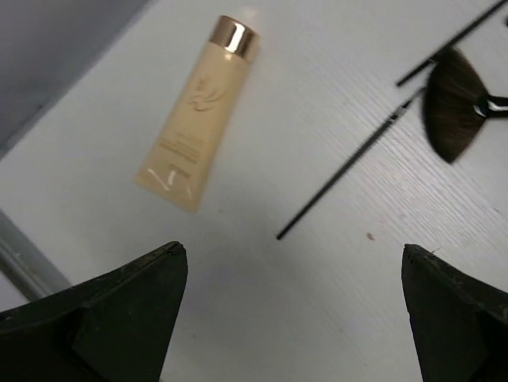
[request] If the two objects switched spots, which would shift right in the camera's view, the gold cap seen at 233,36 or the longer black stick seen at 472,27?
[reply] The gold cap.
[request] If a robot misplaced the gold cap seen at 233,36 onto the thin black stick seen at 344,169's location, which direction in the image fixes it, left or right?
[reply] Left.
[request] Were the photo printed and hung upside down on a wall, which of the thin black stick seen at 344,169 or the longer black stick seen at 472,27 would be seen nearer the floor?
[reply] The longer black stick.
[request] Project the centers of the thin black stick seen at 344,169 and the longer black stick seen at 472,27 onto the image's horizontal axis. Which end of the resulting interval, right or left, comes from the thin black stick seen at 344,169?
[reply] Left.
